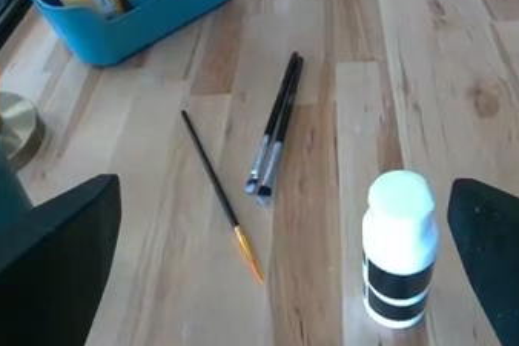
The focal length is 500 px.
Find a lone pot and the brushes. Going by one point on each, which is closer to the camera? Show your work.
Lone pot: pixel (398, 249), depth ≈ 21.7 cm
Brushes: pixel (271, 126), depth ≈ 38.6 cm
Comparison: 21.7 < 38.6
Answer: lone pot
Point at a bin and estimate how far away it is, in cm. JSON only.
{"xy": [145, 29], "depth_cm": 48.0}
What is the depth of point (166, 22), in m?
0.492
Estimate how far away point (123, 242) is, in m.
0.339
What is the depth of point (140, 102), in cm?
44.3
